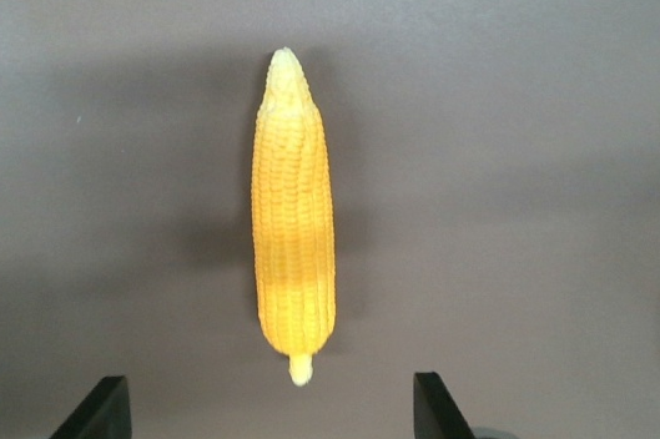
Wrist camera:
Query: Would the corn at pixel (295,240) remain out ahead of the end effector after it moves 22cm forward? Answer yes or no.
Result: No
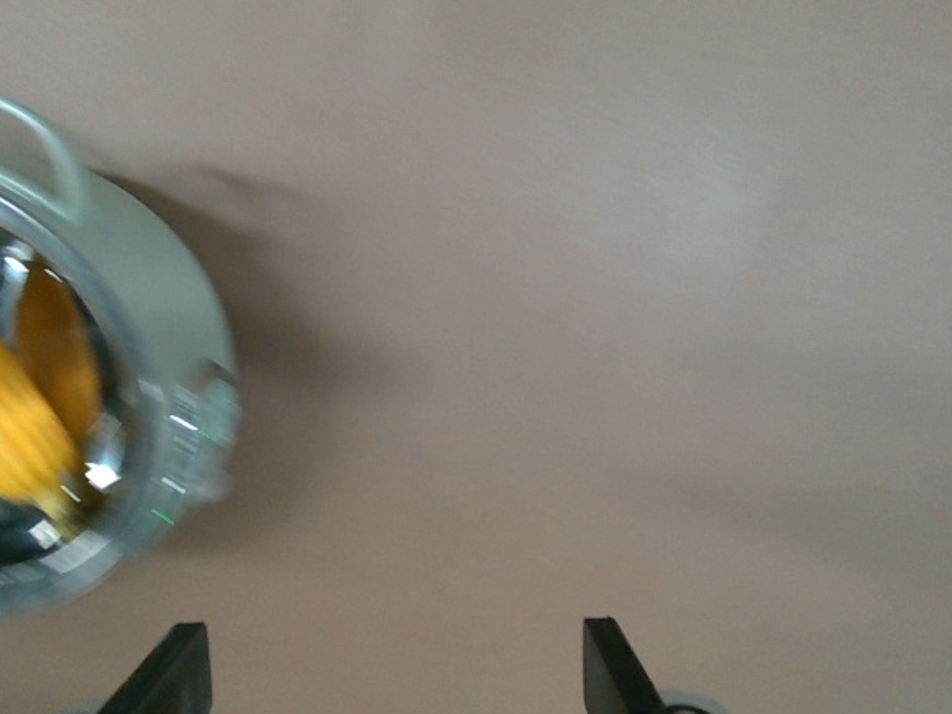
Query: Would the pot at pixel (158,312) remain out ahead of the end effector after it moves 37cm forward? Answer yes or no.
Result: No
